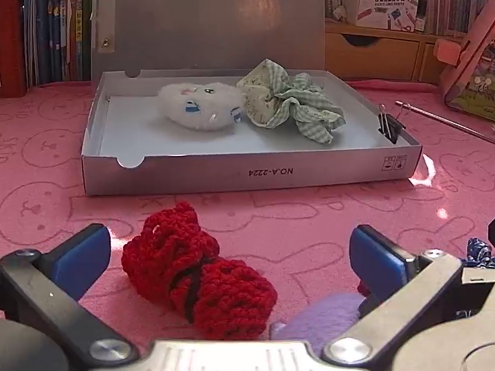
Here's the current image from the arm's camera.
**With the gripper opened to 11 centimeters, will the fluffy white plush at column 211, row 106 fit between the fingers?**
yes

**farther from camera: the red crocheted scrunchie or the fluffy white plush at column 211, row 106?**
the fluffy white plush

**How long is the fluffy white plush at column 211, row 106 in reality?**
8.6 centimeters

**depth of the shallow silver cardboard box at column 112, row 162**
29.1 centimeters

